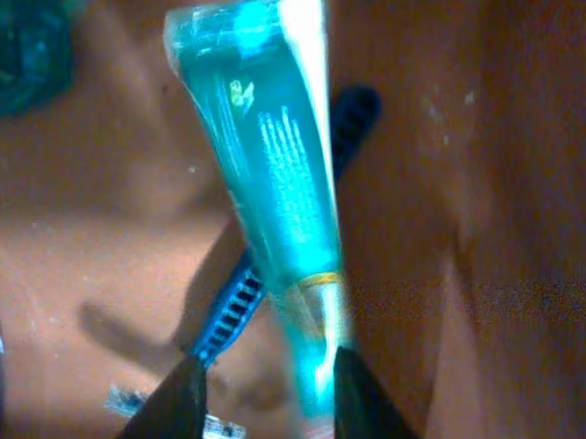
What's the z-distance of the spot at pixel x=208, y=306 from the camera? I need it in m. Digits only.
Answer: 0.140
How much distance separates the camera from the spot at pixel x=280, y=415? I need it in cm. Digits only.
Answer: 14.7
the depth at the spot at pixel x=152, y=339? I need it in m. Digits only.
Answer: 0.142
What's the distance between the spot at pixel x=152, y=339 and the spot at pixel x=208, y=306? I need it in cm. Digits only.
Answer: 2.2
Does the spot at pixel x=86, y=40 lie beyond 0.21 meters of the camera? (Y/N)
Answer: N.
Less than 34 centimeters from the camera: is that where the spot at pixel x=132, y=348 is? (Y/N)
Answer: Y.
